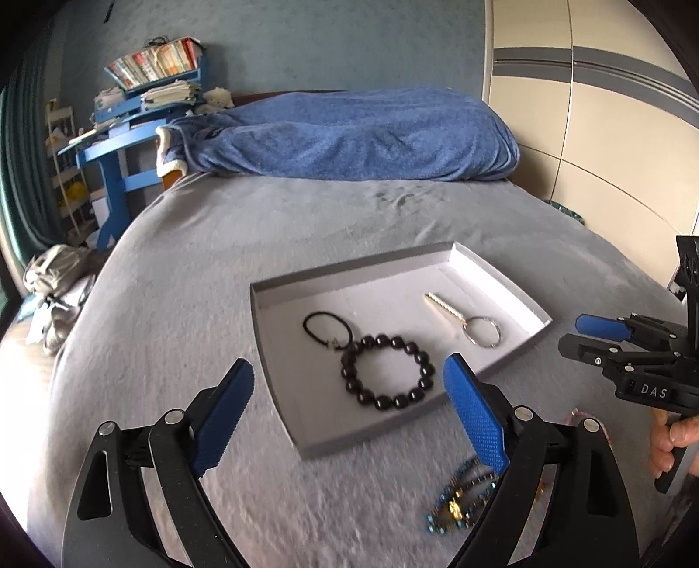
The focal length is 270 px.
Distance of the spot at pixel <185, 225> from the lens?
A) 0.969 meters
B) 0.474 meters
B
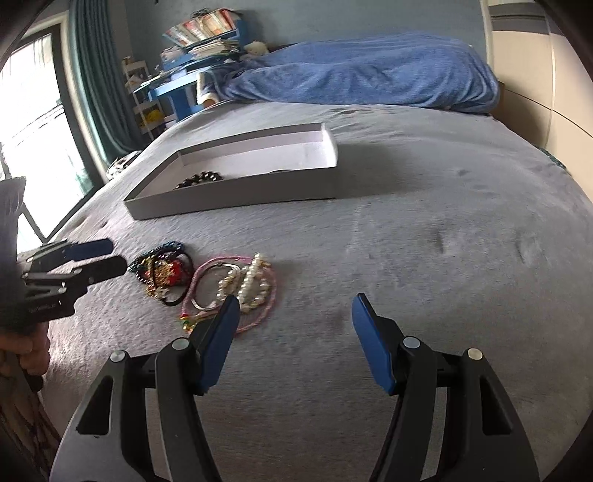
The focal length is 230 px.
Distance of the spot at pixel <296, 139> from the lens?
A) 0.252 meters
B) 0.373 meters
B
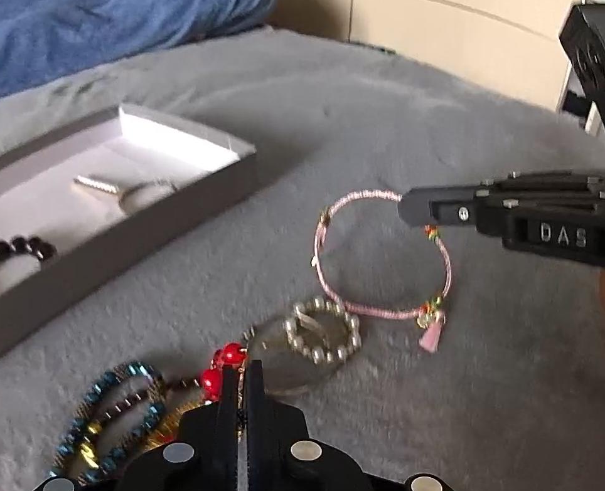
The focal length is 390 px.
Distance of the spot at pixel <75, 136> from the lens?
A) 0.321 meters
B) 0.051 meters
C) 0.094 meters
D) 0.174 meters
A
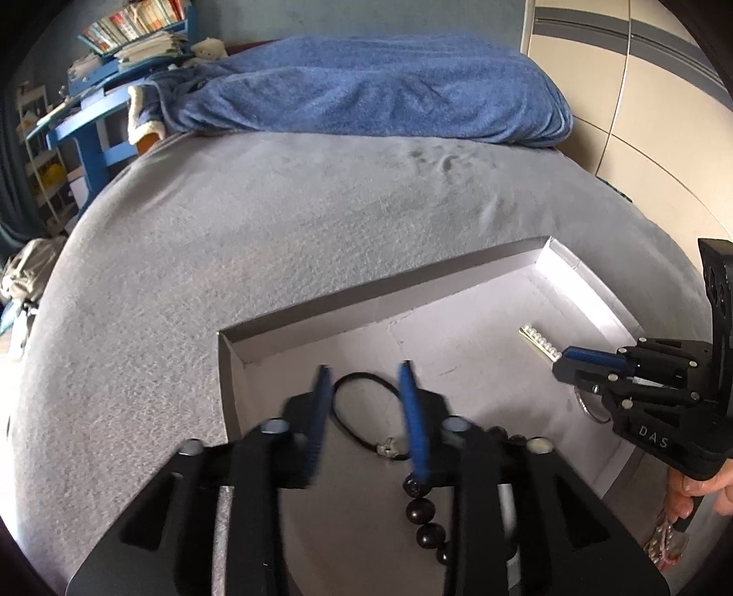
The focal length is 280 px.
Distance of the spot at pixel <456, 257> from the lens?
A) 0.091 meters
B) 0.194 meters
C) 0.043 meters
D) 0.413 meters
B
